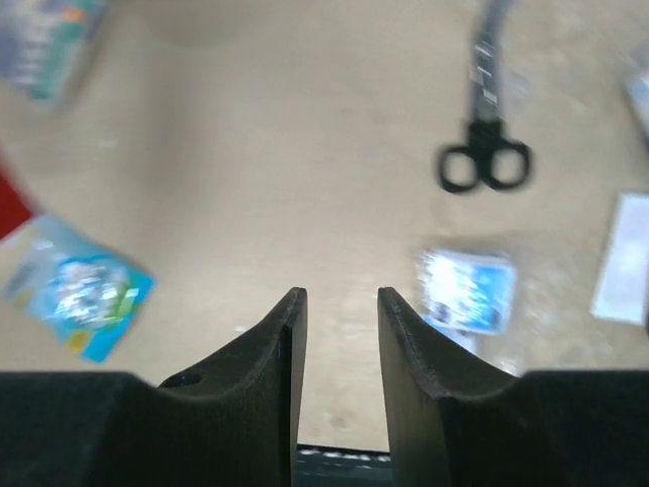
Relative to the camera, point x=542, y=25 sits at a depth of 27.1 cm.
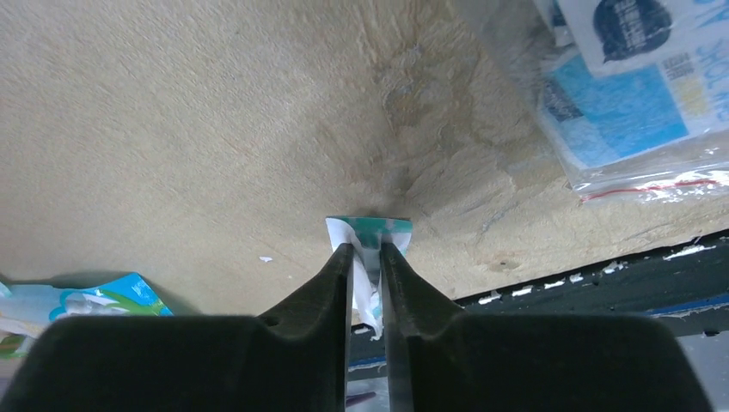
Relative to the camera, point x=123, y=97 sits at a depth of 9.5 cm.
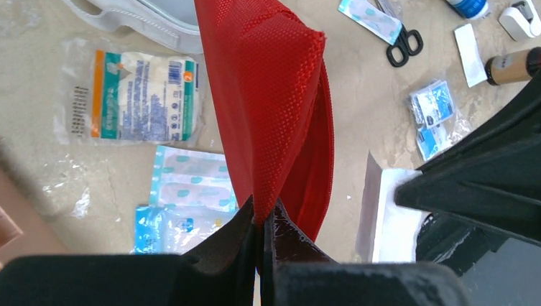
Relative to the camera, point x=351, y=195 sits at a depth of 39.2 cm.
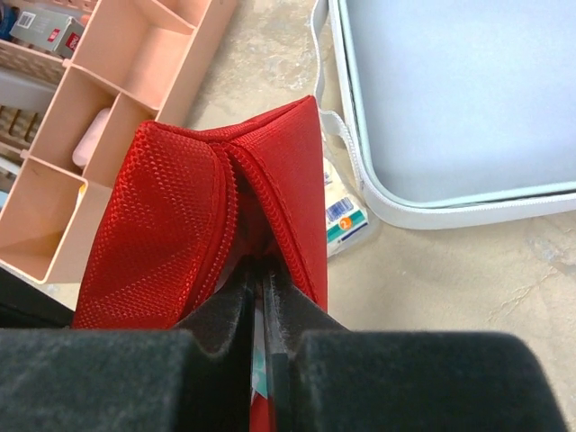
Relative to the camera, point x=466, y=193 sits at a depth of 31.5 cm.
